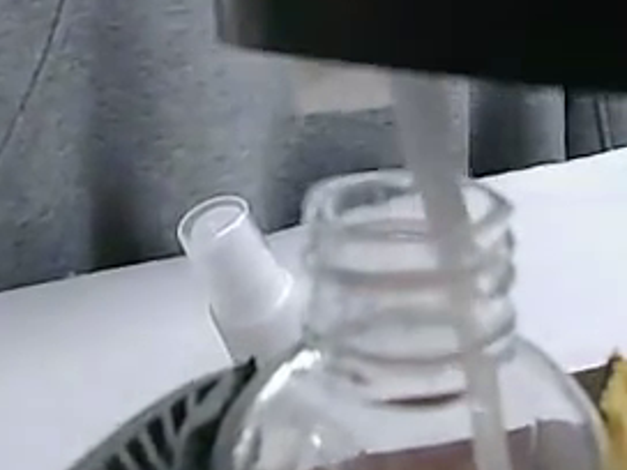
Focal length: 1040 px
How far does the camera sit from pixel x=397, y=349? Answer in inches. 3.9 in.
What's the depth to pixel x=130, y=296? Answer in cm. 50.6 cm.
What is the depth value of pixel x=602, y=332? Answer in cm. 42.0 cm.
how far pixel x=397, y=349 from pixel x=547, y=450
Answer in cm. 1.7 cm.
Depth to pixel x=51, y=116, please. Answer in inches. 20.5 in.
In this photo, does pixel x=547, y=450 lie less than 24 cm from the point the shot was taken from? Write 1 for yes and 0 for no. 1
